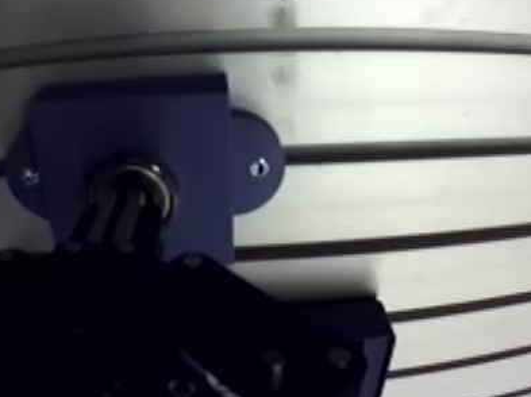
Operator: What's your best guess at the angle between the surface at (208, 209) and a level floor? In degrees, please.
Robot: 1
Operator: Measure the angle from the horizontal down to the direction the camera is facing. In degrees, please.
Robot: 60
